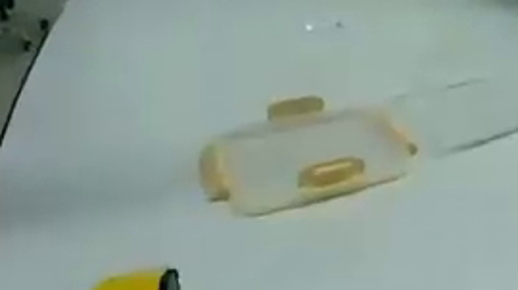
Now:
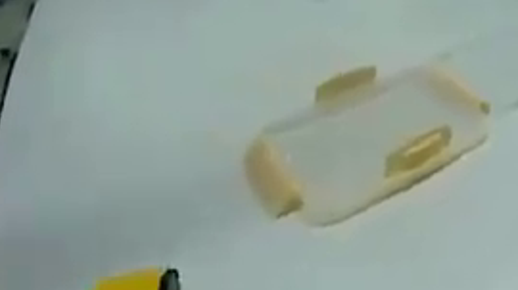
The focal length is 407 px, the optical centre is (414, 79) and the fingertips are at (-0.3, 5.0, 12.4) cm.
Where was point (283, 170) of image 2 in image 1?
[220, 168]
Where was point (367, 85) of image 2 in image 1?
[316, 113]
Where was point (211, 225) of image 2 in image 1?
[160, 197]
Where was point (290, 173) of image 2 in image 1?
[224, 171]
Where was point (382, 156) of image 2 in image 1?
[297, 171]
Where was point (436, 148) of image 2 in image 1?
[347, 174]
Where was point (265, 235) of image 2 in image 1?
[196, 213]
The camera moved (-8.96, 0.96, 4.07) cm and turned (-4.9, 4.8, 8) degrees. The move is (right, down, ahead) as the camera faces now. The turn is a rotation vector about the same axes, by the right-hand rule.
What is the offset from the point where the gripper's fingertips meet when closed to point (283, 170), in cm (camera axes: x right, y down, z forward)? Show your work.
Same point in image 1: (220, 168)
Lens distortion: too large to triangulate
Estimated depth ≈ 27.4 cm
Right of the camera ≈ -9.4 cm
Down from the camera ≈ 6.5 cm
Offset = (right, down, depth) − fingertips = (-9.4, 6.5, 27.4) − (-0.3, 5.0, 12.4) = (-9.1, 1.5, 15.0) cm
Would closing now pinch that exact spot? no
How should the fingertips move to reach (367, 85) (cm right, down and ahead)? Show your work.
Same point in image 1: (316, 113)
Lens distortion: small
Without the rotation = (316, 113) rotated by (4.9, -4.8, -8) degrees = (283, 95)
Parallax in x = 283 − 367 = -84 px
Pixels from centre = 283 − 414 = -131 px
Depth = (focal length × move right − pixels from centre × move ahead) / parallax = (407 × (-8.96) − (-131) × 4.07) / (-84) = (-3646.72 − (-533.17)) / (-84) = -3113.55 / (-84) = 37.1 cm
Right of the camera = (x − centre x) × depth / focal length = (367 − 414) × 37.1 / 407 = -4.3 cm
Down from the camera = (y − centre y) × depth / focal length = (85 − 79) × 37.1 / 407 = 0.5 cm
Offset = (right, down, depth) − fingertips = (-4.3, 0.5, 37.1) − (-0.3, 5.0, 12.4) = (-4.0, -4.5, 24.7) cm
Would closing now pinch that exact spot? no
